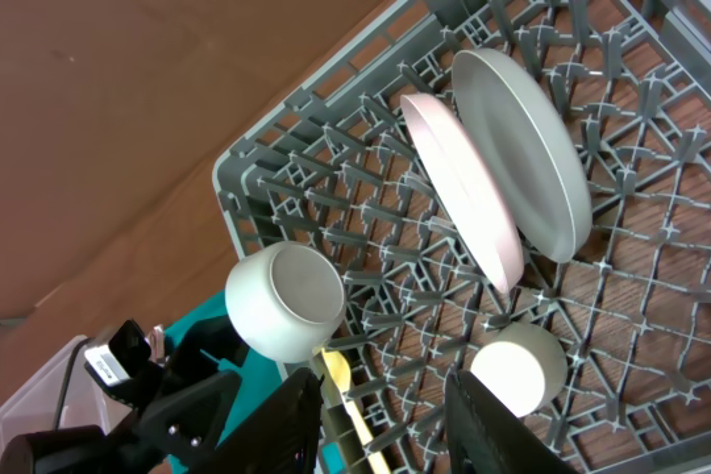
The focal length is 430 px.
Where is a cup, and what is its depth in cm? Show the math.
Location: (520, 366)
Opposite edges: (496, 337), (555, 396)
Size in the image = sqrt((555 - 496)**2 + (396 - 337)**2) = 83 px
Actual size ~ 6.2 cm
Depth = focal length * actual size / size in the image = 430 * 6.2 / 83 = 32.1 cm
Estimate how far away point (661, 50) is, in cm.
39.1
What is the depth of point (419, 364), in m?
0.47
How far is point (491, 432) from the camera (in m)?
0.06
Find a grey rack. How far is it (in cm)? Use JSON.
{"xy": [329, 157], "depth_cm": 56.1}
